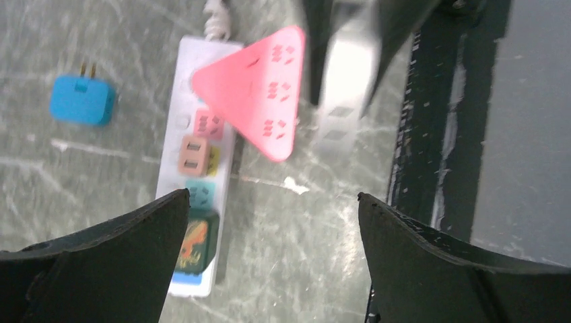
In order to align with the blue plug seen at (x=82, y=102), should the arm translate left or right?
left
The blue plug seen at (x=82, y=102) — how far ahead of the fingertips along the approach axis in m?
0.19
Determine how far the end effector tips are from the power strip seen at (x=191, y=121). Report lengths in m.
0.23
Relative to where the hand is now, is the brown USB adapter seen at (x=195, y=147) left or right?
left
